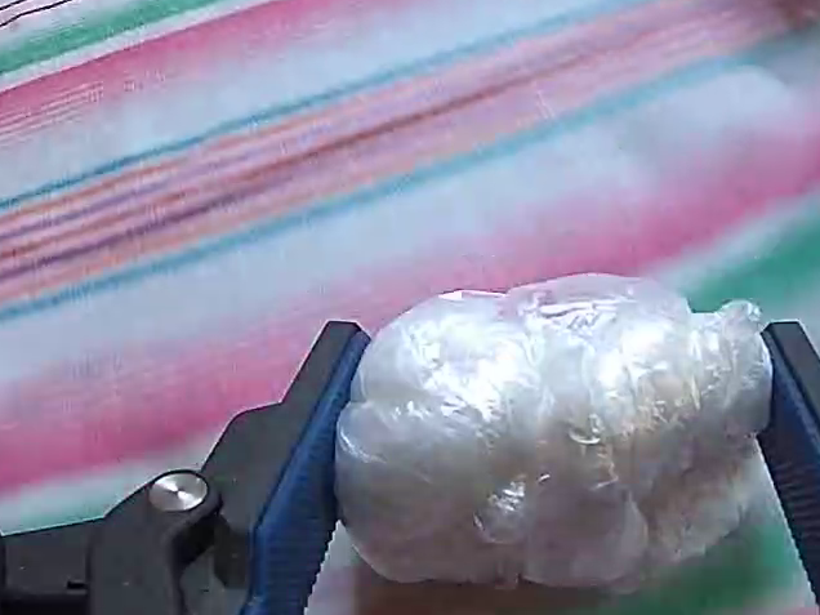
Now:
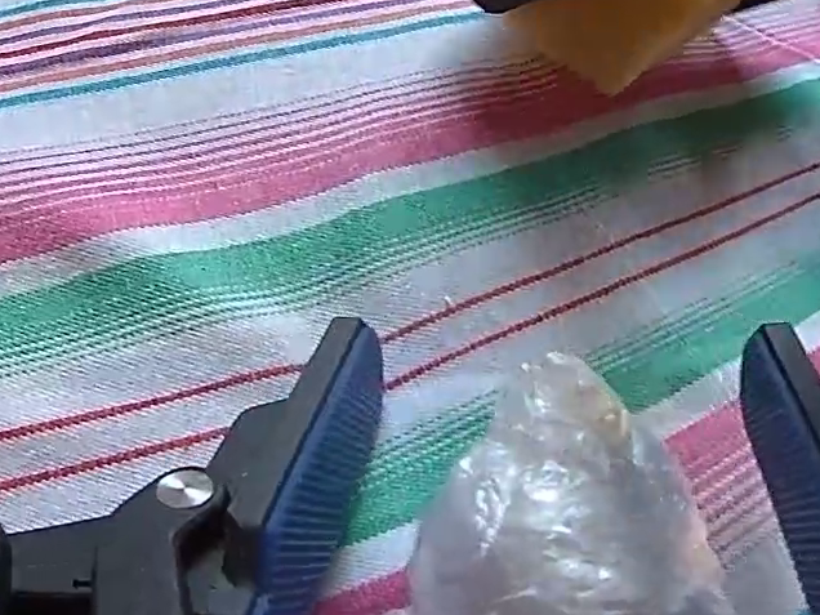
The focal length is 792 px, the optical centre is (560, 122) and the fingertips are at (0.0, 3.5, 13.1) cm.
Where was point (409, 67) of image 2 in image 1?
[497, 203]
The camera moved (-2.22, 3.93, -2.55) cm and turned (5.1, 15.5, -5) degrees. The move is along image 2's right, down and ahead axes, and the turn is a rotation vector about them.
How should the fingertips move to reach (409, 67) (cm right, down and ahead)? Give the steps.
In image 1: (497, 203)
Lens distortion: small
With the camera's turn undone = (497, 203) rotated by (-5.1, -15.5, 5) degrees = (258, 267)
Shift in y = 267 - 67 = 200 px
Pixels from centre = 267 - 122 = 145 px
Depth = (focal length * move down - pixels from centre * move ahead) / shift = (792 * 3.93 - 145 * (-2.55)) / 200 = (3112.56 - (-369.75)) / 200 = 3482.31 / 200 = 17.4 cm
Right of the camera = (x - centre x) * depth / focal length = (409 - 560) * 17.4 / 792 = -3.3 cm
Down from the camera = (y - centre y) * depth / focal length = (67 - 122) * 17.4 / 792 = -1.2 cm
From the fingertips = (right, down, depth) - fingertips = (-3.3, -1.2, 17.4) - (0.0, 3.5, 13.1) = (-3.3, -4.7, 4.3) cm
Between the fingers? no
